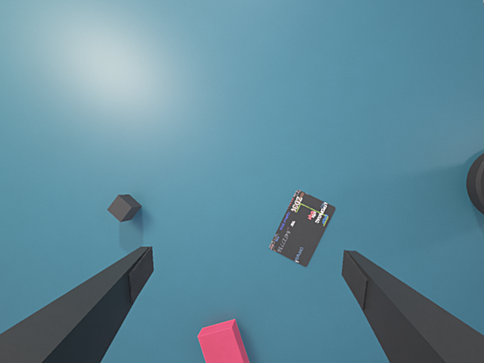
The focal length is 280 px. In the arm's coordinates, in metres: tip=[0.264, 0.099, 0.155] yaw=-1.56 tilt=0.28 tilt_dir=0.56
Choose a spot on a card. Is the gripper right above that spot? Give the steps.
Card: at (302, 228)
Spot straight below the gripper: (273, 215)
Error right in the picture ≈ 0.038 m
Error up in the picture ≈ -0.014 m
Picture right, in the arm's axes = (cos(yaw), sin(yaw)) = (cos(-1.56), sin(-1.56)) = (0.011, -1.000)
Picture up, in the arm's axes = (-sin(yaw), cos(yaw)) = (1.000, 0.011)
Move = error right × picture right + error up × picture up = 0.038 × (0.011, -1.000) + (-0.014) × (1.000, 0.011) = (-0.014, -0.038) m
Target = tip + move = (0.264, 0.099) + (-0.014, -0.038) = (0.250, 0.061) m
Distance to move = √((-0.014)² + (-0.038)²) = 0.040 m
Lined up (within 0.02 m)? 0.040 ≥ 0.02, so no
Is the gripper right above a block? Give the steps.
Block: at (124, 207)
Spot straight below the gripper: (273, 215)
Error right in the picture ≈ -0.197 m
Error up in the picture ≈ 0.008 m
Picture right, in the arm's axes = (cos(yaw), sin(yaw)) = (cos(-1.56), sin(-1.56)) = (0.011, -1.000)
Picture up, in the arm's axes = (-sin(yaw), cos(yaw)) = (1.000, 0.011)
Move = error right × picture right + error up × picture up = -0.197 × (0.011, -1.000) + 0.008 × (1.000, 0.011) = (0.006, 0.197) m
Target = tip + move = (0.264, 0.099) + (0.006, 0.197) = (0.270, 0.296) m
Distance to move = √(0.006² + 0.197²) = 0.197 m
Lined up (within 0.02 m)? 0.197 ≥ 0.02, so no
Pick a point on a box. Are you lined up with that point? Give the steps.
Box: at (222, 343)
Spot straight below the gripper: (273, 215)
Error right in the picture ≈ -0.060 m
Error up in the picture ≈ -0.160 m
Picture right, in the arm's axes = (cos(yaw), sin(yaw)) = (cos(-1.56), sin(-1.56)) = (0.011, -1.000)
Picture up, in the arm's axes = (-sin(yaw), cos(yaw)) = (1.000, 0.011)
Move = error right × picture right + error up × picture up = -0.060 × (0.011, -1.000) + (-0.160) × (1.000, 0.011) = (-0.161, 0.058) m
Target = tip + move = (0.264, 0.099) + (-0.161, 0.058) = (0.103, 0.157) m
Distance to move = √((-0.161)² + 0.058²) = 0.171 m
Lined up (within 0.02 m)? 0.171 ≥ 0.02, so no
